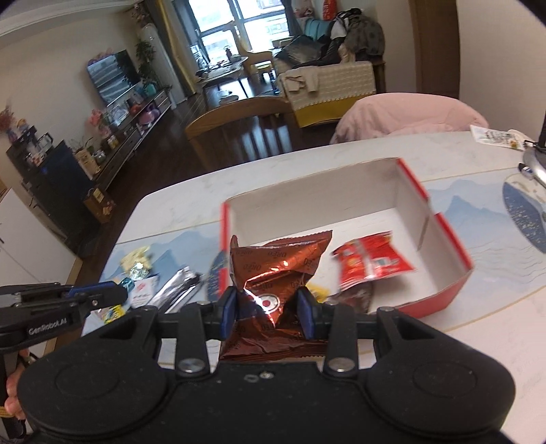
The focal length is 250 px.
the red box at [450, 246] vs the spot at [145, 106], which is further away the spot at [145, 106]
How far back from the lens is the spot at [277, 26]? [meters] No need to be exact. 3.46 metres
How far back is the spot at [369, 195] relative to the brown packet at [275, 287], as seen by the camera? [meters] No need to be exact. 0.26 metres
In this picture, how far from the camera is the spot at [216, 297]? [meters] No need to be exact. 0.39 metres
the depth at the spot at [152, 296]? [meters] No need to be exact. 0.42 metres
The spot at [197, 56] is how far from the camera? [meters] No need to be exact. 3.84 metres
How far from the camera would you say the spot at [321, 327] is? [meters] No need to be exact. 0.09 metres
